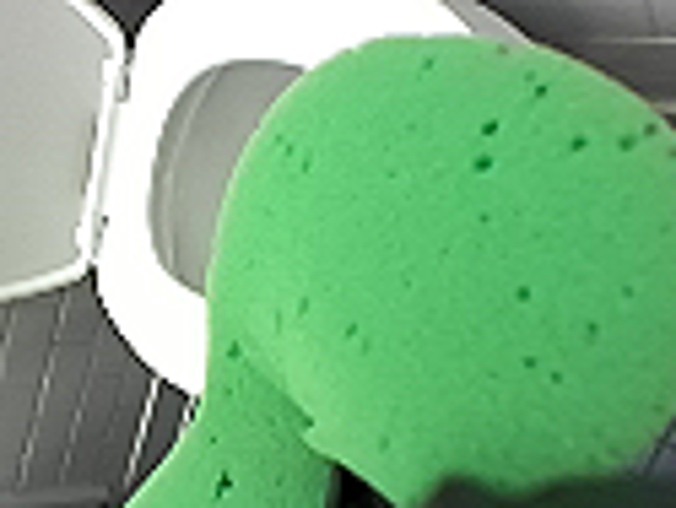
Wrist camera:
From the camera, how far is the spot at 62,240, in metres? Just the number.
0.506

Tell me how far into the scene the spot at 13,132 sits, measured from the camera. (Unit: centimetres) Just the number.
46.2

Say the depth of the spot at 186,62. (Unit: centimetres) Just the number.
45.0

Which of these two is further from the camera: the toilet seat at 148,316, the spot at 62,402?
spot at 62,402

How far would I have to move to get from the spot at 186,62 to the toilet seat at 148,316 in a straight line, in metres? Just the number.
0.250

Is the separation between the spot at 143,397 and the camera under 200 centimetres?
yes

